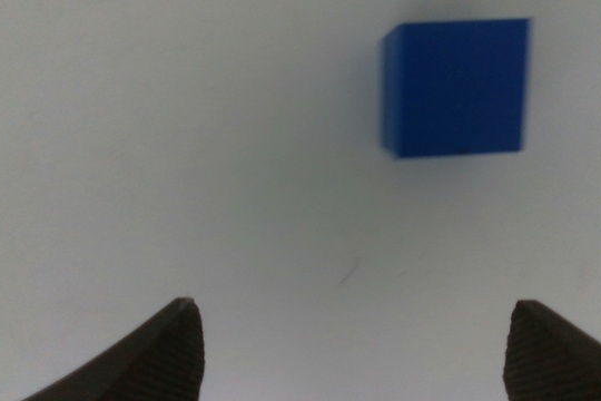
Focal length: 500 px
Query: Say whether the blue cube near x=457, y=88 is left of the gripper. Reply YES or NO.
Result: NO
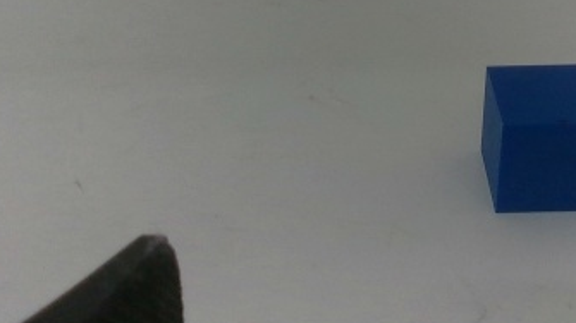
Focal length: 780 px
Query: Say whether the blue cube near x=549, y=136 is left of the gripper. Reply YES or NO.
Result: NO
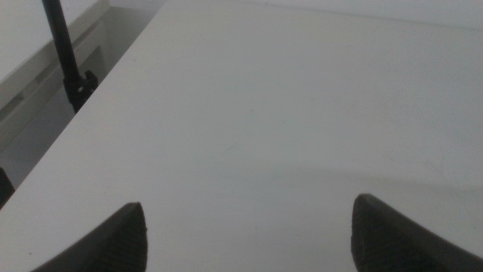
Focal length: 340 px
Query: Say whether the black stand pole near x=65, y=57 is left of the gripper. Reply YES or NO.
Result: YES
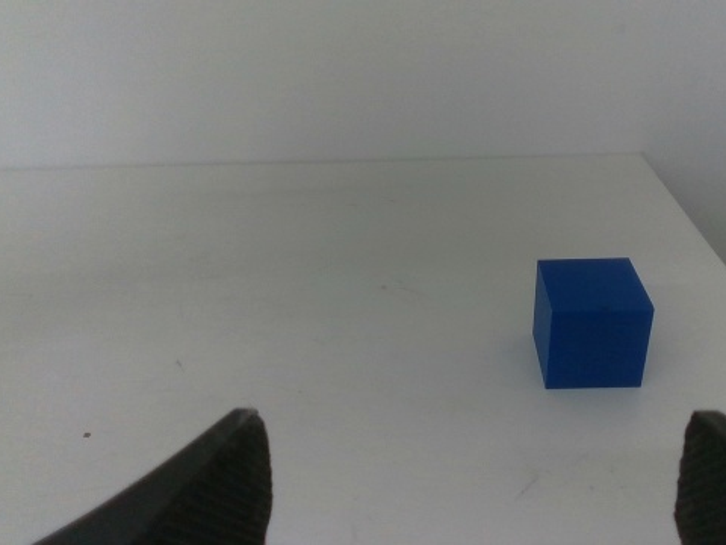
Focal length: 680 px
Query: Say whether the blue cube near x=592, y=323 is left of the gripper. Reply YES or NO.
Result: NO
